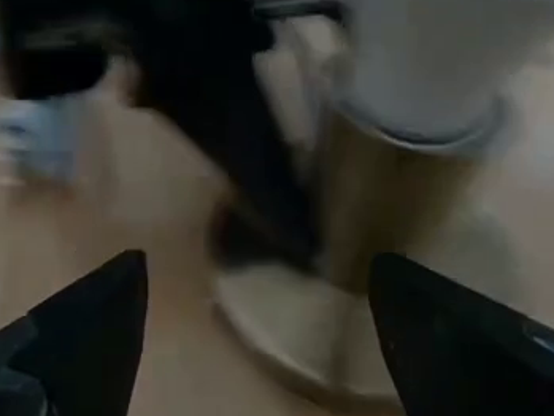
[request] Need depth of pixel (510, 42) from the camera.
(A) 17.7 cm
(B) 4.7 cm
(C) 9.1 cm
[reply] C
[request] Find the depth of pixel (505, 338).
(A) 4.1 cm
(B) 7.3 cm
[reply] B
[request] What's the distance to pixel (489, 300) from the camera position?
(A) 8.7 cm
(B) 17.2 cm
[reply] A
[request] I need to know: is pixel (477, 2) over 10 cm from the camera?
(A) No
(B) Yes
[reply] A
